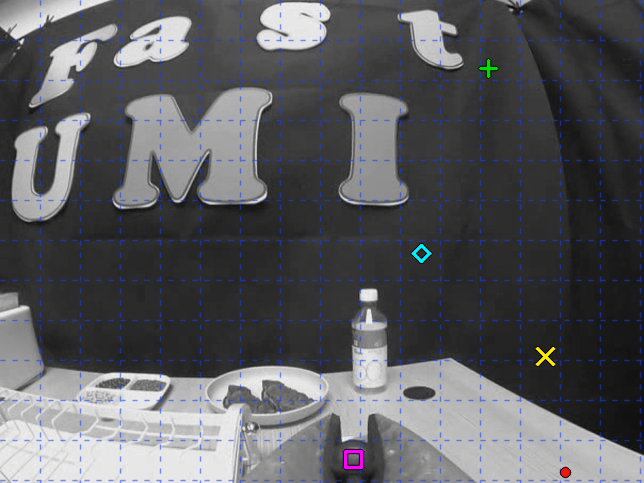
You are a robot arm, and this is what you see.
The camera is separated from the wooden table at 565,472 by 20.5 centimeters.
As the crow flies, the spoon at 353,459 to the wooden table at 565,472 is 31.7 centimeters.
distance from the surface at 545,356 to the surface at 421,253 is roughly 47.3 centimeters
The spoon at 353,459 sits 8.7 centimeters from the camera.
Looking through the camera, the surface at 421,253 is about 76.5 centimeters away.
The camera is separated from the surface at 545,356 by 73.1 centimeters.
